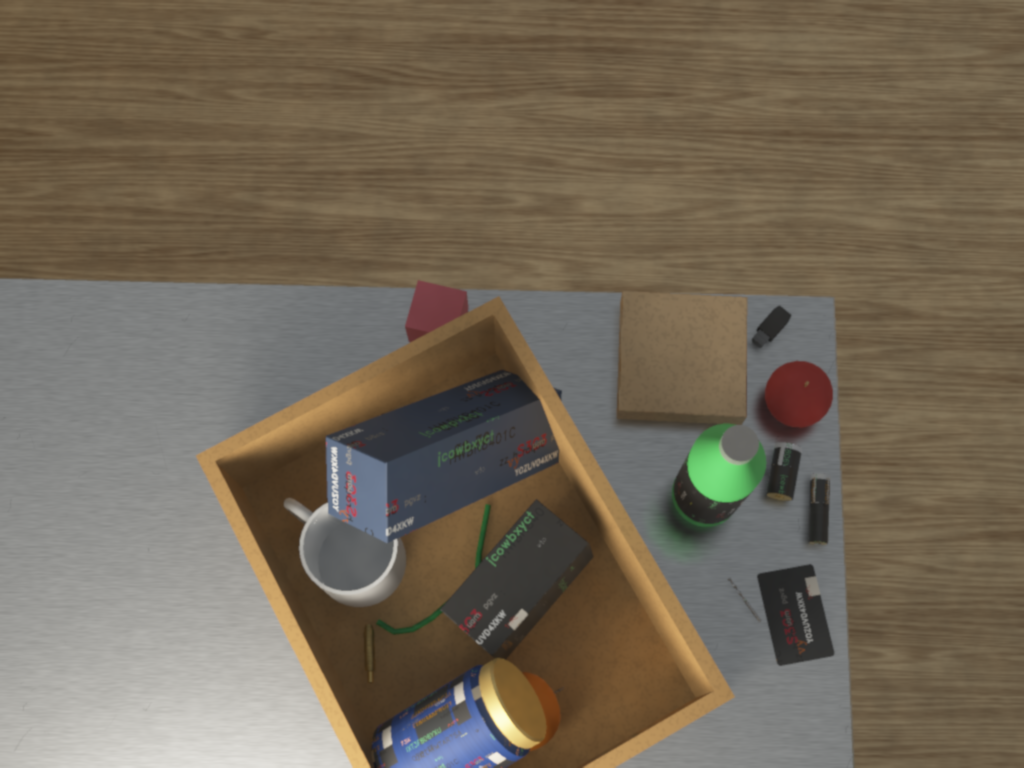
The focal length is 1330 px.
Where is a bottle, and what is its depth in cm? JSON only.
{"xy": [718, 474], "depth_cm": 109.3}
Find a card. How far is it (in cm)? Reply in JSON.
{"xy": [795, 615], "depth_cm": 122.5}
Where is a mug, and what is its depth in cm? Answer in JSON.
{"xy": [347, 558], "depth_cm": 123.5}
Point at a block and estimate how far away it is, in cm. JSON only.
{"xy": [433, 308], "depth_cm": 125.9}
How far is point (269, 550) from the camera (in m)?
1.20
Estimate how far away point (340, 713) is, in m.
1.09
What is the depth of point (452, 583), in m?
1.23
